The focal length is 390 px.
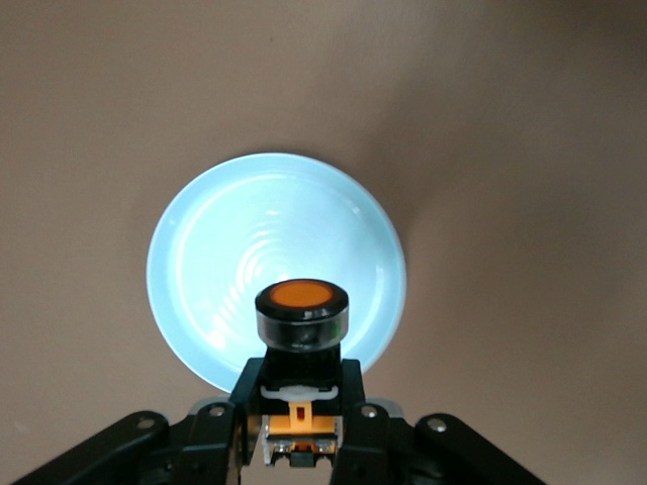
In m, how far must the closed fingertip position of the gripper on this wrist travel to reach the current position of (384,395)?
0.170

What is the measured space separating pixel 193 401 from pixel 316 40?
0.290 m

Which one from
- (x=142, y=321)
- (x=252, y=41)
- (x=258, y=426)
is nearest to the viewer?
(x=258, y=426)

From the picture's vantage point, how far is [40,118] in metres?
0.278

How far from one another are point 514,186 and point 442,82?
9.1cm

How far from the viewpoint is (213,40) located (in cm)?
26.9

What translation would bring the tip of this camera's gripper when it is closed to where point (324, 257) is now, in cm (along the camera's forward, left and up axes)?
(12.4, -0.8, 5.5)

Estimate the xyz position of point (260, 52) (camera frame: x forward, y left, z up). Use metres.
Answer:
(0.270, 0.046, 0.135)

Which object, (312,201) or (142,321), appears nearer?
(312,201)

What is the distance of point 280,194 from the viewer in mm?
278

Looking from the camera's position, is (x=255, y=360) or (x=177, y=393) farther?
(x=177, y=393)

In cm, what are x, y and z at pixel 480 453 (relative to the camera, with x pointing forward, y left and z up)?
(9.8, -3.9, -5.2)

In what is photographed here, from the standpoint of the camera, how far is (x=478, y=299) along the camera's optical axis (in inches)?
11.82

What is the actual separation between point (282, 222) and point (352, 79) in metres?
0.112

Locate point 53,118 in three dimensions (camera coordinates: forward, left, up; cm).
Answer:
(27.8, 19.6, 9.2)

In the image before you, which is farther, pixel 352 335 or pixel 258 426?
pixel 352 335

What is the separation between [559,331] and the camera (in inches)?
11.99

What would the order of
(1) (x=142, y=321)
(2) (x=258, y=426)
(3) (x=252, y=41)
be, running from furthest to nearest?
(1) (x=142, y=321) → (3) (x=252, y=41) → (2) (x=258, y=426)

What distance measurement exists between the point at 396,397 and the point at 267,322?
21.4 centimetres

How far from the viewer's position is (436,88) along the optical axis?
27.4cm

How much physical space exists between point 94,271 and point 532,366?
350mm

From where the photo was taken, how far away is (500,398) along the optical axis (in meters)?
0.314

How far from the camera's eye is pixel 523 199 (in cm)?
28.7

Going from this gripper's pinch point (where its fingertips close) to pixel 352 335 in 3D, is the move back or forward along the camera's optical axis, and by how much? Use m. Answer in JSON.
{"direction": "forward", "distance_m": 0.134}

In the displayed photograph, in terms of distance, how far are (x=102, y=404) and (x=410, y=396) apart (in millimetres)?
251

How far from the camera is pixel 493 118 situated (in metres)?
0.277

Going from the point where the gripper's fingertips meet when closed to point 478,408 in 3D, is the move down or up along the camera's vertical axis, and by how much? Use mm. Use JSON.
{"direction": "down", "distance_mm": 69}
